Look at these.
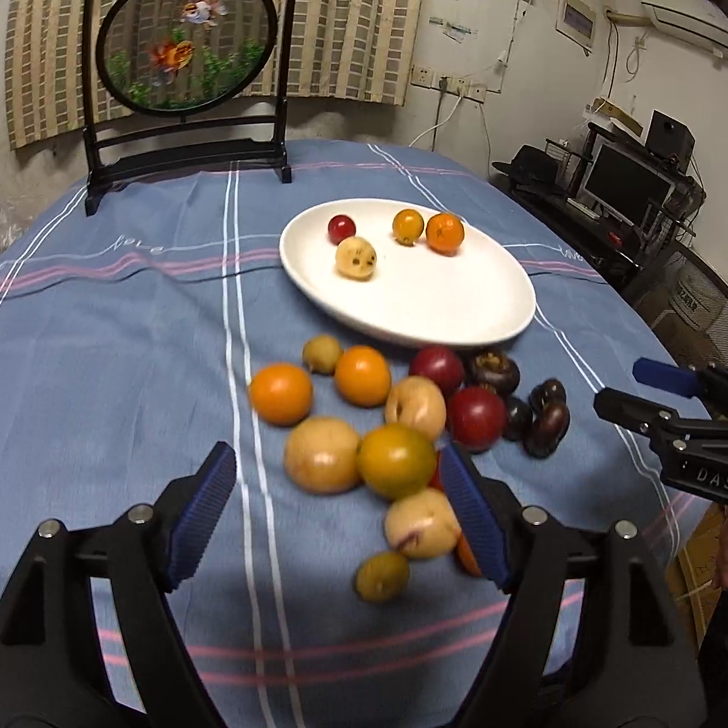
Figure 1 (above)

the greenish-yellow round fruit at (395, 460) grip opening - 39 millimetres
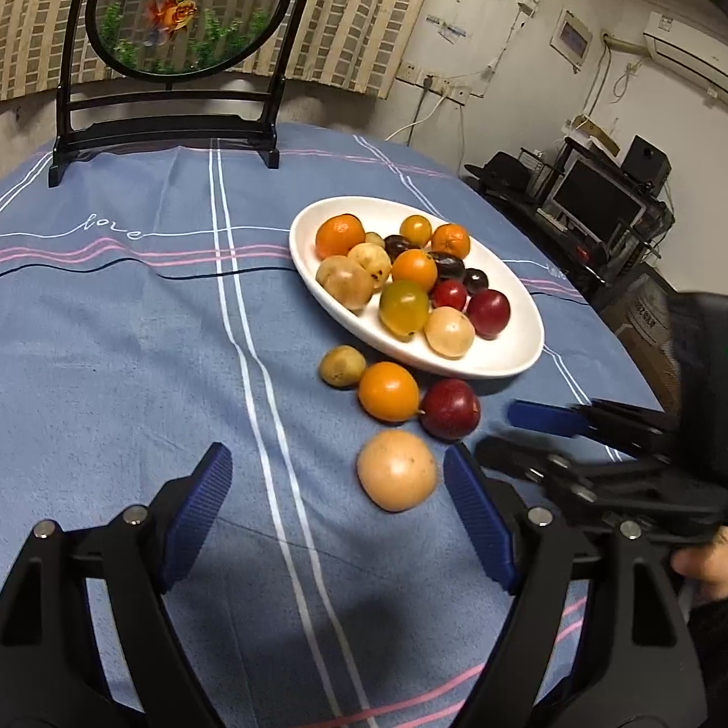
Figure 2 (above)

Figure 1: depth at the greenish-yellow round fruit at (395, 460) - 154 millimetres
